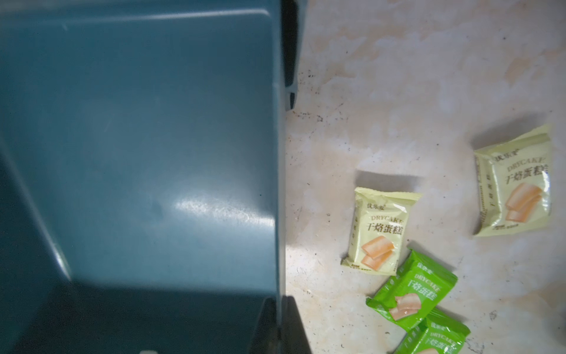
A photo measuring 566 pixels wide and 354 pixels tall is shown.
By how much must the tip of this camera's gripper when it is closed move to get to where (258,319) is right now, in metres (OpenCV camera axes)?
(-0.013, -0.003, -0.019)

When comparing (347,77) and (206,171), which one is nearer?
(206,171)

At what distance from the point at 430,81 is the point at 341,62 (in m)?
0.074

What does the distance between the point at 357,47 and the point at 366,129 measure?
0.063 meters

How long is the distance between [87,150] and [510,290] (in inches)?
14.92

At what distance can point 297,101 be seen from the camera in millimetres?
177

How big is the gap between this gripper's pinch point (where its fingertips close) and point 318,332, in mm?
181

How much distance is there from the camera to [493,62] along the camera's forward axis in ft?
0.512

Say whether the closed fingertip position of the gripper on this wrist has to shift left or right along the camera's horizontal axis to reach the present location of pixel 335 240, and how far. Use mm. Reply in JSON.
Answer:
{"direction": "right", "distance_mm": 53}

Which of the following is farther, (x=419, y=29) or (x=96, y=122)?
(x=419, y=29)

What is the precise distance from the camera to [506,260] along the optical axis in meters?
0.191

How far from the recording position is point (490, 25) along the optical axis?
0.151m

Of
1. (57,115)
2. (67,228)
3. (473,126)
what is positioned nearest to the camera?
(57,115)

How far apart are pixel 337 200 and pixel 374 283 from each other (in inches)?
3.77

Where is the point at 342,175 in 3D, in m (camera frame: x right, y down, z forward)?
(0.061, -0.008, 0.189)

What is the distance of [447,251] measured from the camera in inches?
7.72

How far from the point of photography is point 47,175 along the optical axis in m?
0.129

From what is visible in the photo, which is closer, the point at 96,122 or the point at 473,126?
the point at 96,122

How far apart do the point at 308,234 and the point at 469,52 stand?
7.65 inches

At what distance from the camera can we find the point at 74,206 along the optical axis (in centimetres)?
13.9

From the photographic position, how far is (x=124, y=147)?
4.84 inches

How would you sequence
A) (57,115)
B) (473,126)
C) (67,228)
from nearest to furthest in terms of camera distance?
1. (57,115)
2. (67,228)
3. (473,126)

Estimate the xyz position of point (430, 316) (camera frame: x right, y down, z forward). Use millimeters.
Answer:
(155, 126, 203)

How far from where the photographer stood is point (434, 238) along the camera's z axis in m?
0.195

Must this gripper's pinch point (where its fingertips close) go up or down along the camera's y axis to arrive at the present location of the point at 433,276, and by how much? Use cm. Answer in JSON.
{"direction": "down", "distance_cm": 3.0}

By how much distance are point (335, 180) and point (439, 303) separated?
0.170 m

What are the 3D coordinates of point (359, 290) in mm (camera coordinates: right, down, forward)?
(87, 107, 216)
